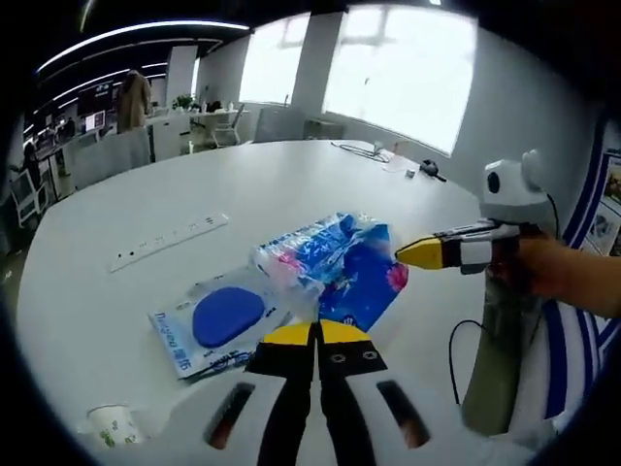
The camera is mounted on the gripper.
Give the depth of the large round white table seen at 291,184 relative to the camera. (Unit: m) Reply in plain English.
The range from the camera to the large round white table seen at 291,184 is 0.642 m.

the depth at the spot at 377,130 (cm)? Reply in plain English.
Relative to the camera, the spot at 377,130 sits at a depth of 209.4 cm.

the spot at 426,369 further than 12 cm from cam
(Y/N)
Y.

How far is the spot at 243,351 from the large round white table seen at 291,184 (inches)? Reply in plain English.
In the real scene, the spot at 243,351 and the large round white table seen at 291,184 are separated by 20.6 in, point to point.

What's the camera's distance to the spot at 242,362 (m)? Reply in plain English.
The distance between the lens and the spot at 242,362 is 0.205 m.

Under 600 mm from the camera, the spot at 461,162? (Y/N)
N.

